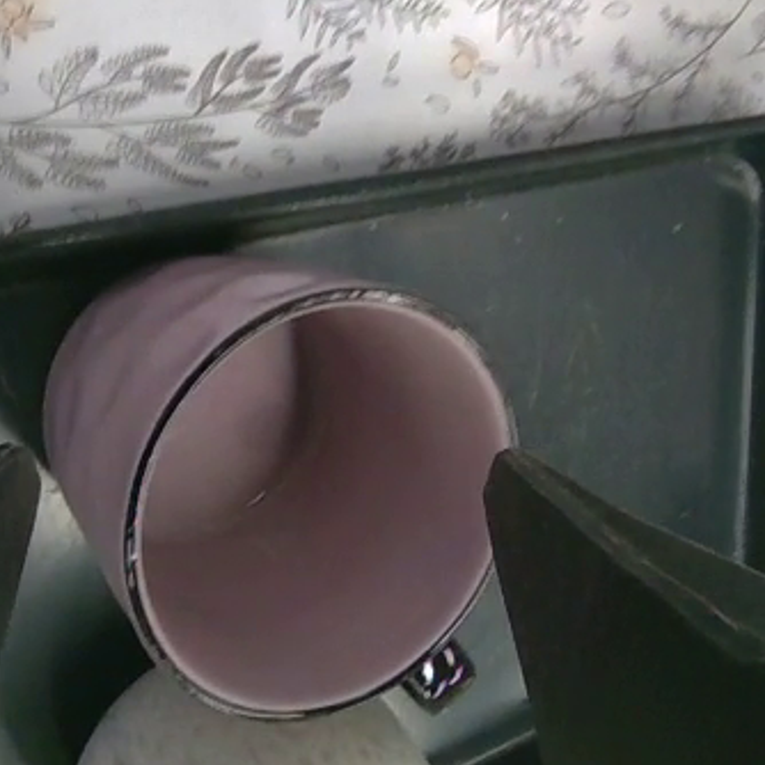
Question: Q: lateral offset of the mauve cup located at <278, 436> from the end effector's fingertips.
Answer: right 0.003 meters

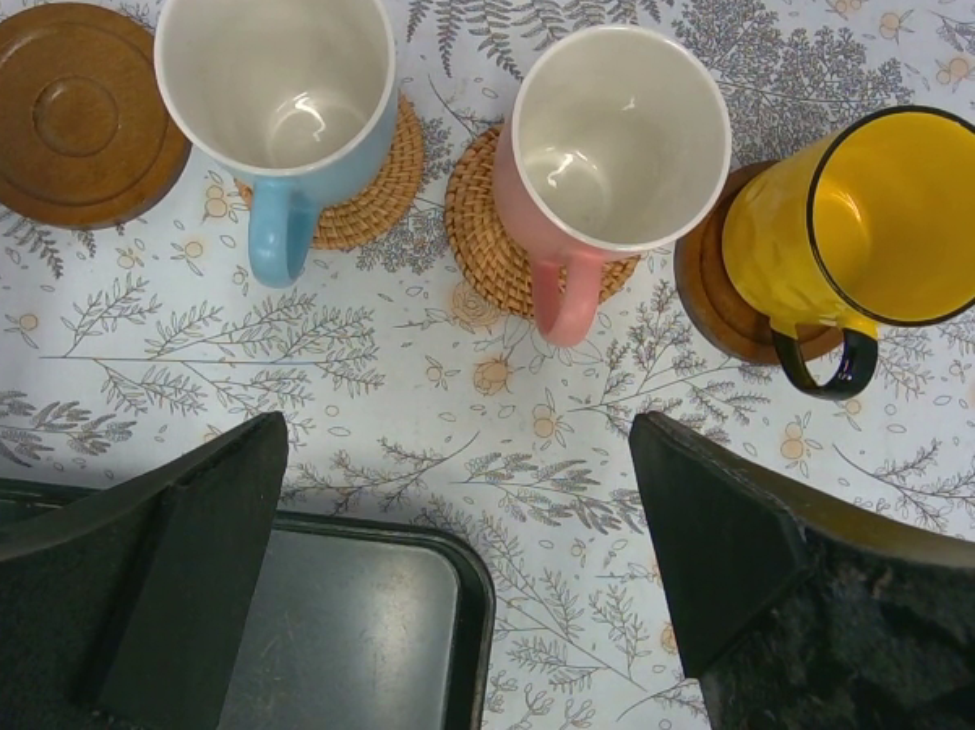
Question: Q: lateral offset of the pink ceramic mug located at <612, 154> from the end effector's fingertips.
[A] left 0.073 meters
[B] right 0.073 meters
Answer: [B]

